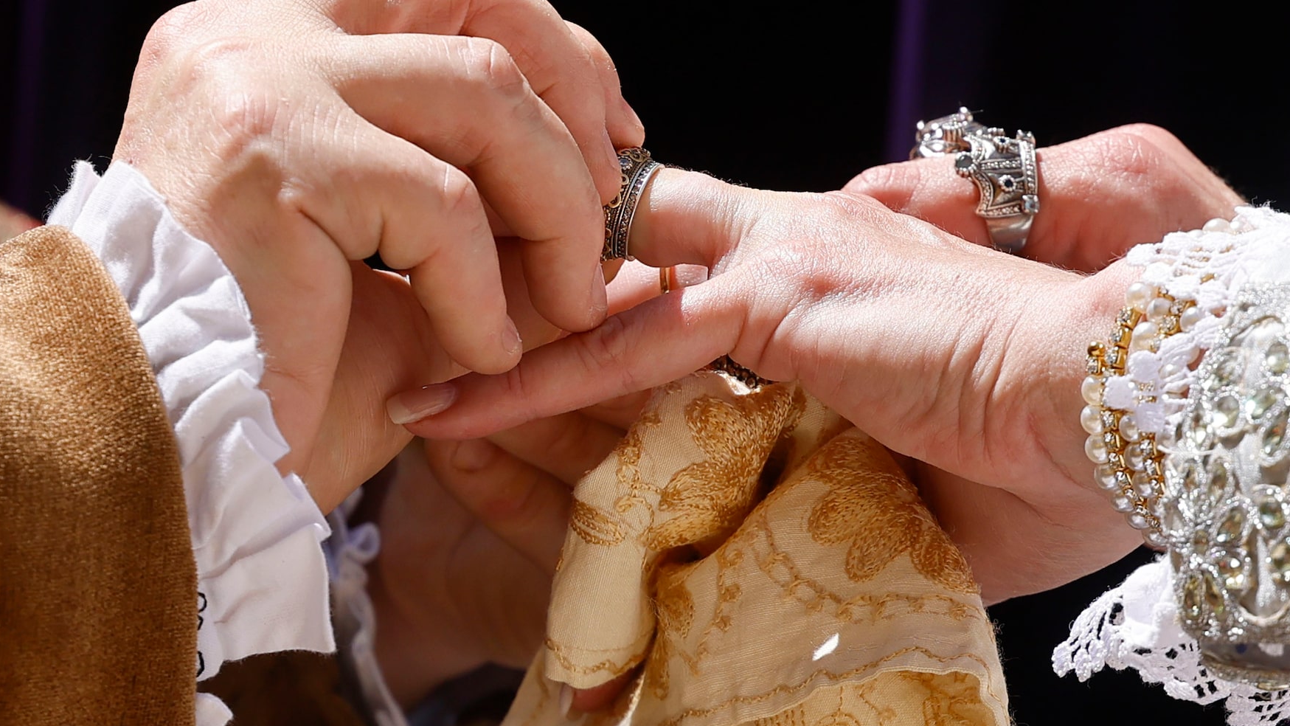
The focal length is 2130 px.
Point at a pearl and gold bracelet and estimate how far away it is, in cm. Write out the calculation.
Position in the image: (1143, 392)
Edges: (1118, 509), (1206, 226)
Size in pixels = √((1206 − 1118)² + (509 − 226)²) = 296 px
True size ≈ 6.6 cm
Depth = focal length × true size ÷ size in pixels = 2130 × 6.6 ÷ 296 = 47.5 cm
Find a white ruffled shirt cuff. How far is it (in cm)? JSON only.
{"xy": [233, 604], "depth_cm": 46.7}
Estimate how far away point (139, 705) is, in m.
0.449
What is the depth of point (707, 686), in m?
0.546
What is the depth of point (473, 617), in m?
0.704
